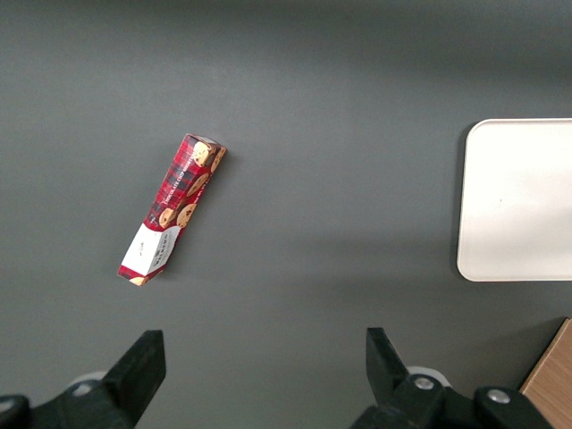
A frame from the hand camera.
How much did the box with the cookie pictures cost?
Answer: Can't tell from the photo.
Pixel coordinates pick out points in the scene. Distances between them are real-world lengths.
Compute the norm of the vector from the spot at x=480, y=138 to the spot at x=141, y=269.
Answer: The distance is about 0.53 m.
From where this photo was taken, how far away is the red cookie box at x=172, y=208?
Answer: The camera is 0.47 m from the red cookie box at x=172, y=208.
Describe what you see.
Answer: A red plaid box with pictures of cookies lies on a grey surface, with part of a pale tray at the right, a corner of something wood-patterned at the lower right, and black gripper fingers along the bottom edge.
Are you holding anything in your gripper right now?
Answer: No, the gripper's fingers are apart with nothing between them.
